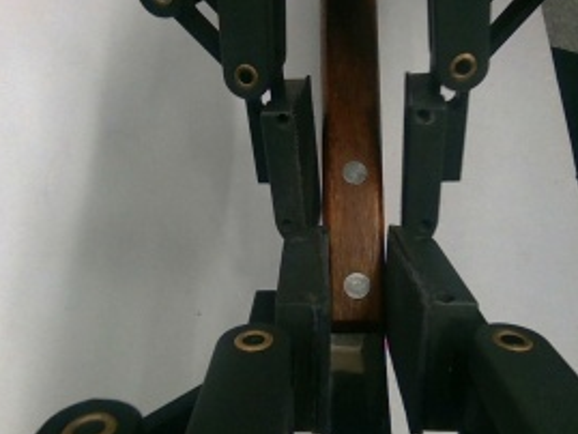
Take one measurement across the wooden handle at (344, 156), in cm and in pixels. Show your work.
Actual size: about 1.2 cm
Edge pixels: (322, 157), (378, 155)
Size in pixels = sqrt((378 - 322)^2 + (157 - 155)^2) = 56 px
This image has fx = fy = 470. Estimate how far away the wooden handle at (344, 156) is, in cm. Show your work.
Depth = focal length * actual size / size in pixels = 470 * 1.2 / 56 = 10.1 cm
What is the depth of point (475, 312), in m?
0.07
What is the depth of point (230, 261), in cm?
15.6
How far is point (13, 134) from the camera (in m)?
0.17
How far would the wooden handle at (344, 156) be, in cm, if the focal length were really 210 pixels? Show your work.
Depth = focal length * actual size / size in pixels = 210 * 1.2 / 56 = 4.5 cm
